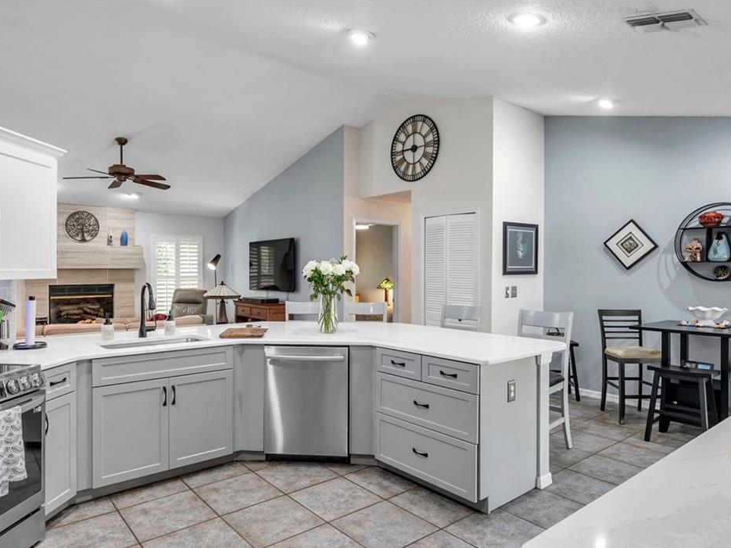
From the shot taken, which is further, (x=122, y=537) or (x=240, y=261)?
(x=240, y=261)

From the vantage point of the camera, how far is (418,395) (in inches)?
121

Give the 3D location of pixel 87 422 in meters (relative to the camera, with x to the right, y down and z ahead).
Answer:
(-1.55, 0.83, 2.79)

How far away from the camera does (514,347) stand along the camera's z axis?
311 centimetres

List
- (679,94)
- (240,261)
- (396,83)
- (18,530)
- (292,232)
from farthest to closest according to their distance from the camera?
1. (240,261)
2. (292,232)
3. (396,83)
4. (679,94)
5. (18,530)

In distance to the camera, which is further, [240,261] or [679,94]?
[240,261]

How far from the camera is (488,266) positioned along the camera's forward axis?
5.12 metres

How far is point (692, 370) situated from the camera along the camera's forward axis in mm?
4089

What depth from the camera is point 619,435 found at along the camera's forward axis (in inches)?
168

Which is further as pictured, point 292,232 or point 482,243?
point 292,232

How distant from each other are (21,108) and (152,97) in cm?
131

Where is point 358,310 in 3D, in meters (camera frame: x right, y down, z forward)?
(-0.07, 0.32, 4.38)

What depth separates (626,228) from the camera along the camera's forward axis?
5200mm

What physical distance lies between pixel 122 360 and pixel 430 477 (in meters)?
1.91

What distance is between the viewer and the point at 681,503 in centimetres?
107

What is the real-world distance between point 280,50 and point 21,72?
247cm

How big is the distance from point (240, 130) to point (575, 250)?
421 centimetres

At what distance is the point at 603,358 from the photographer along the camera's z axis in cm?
502

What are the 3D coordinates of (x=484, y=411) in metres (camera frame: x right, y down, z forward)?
(0.63, 0.74, 2.76)

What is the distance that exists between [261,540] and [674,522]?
206cm

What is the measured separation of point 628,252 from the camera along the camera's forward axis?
519cm

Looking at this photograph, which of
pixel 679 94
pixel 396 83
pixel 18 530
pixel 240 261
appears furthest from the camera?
pixel 240 261

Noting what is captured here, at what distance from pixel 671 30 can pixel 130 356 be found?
3.70 metres
